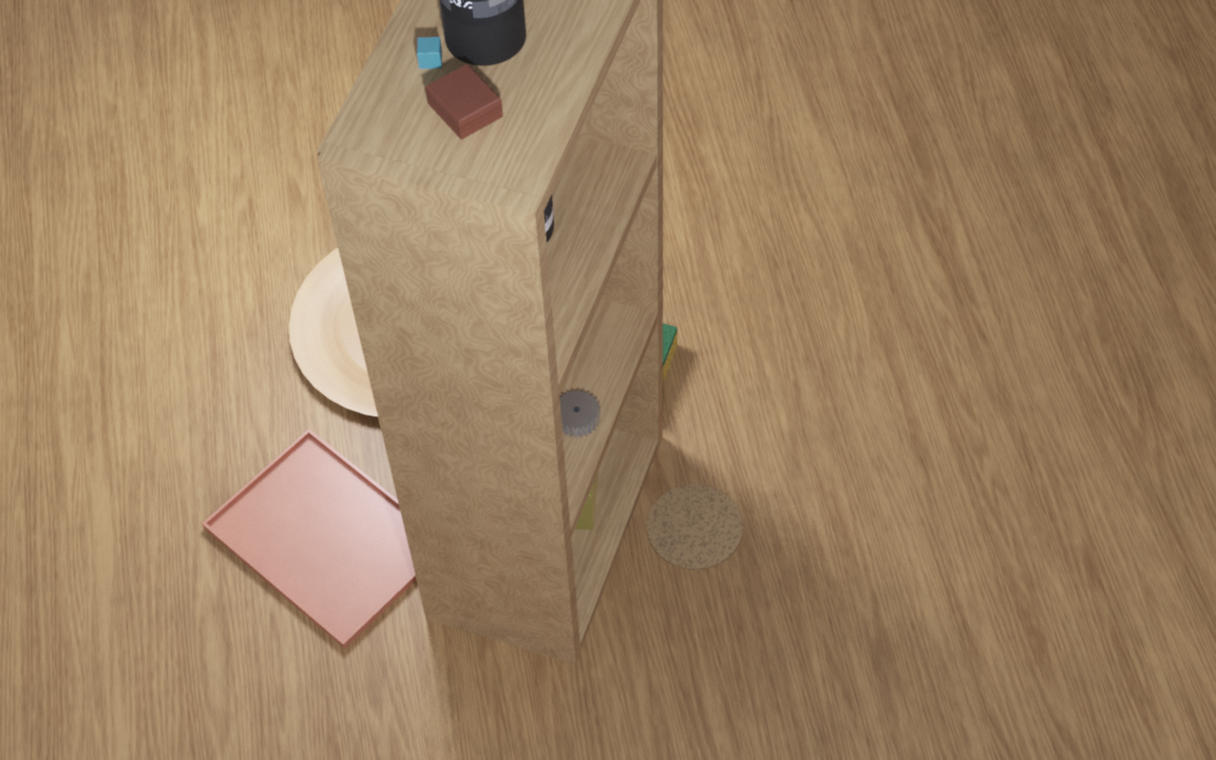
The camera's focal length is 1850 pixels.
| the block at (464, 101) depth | 1.29 meters. |
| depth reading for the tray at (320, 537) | 1.94 meters. |
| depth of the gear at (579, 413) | 1.71 meters. |
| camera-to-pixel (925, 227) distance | 2.15 meters. |
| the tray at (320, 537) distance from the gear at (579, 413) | 0.38 meters. |
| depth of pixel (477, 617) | 1.84 meters. |
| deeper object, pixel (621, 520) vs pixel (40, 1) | Pixel (40, 1). |
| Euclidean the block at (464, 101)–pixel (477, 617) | 0.70 meters. |
